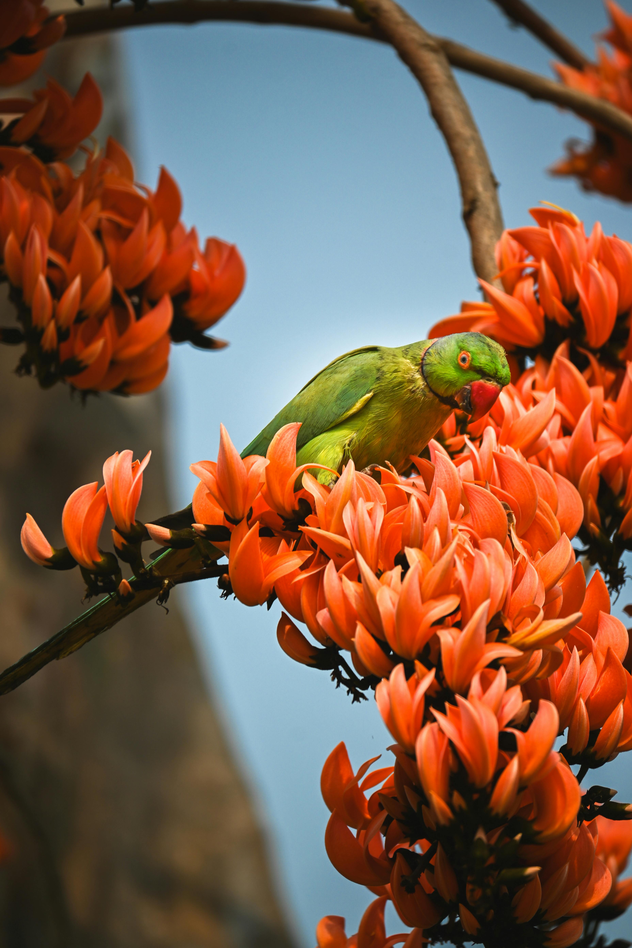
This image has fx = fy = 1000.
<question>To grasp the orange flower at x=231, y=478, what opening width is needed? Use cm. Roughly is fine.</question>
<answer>About 4 centimeters</answer>
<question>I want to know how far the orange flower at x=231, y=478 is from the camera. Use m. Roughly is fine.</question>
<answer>About 0.54 meters</answer>
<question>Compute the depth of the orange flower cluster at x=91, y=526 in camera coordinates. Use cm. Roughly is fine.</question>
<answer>About 56 centimeters</answer>
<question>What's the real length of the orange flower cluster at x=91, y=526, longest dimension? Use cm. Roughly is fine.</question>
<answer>About 8 centimeters</answer>
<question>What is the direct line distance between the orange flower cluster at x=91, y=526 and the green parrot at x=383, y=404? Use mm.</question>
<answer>About 272 millimeters</answer>
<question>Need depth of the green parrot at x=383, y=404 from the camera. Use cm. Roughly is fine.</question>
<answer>About 75 centimeters</answer>
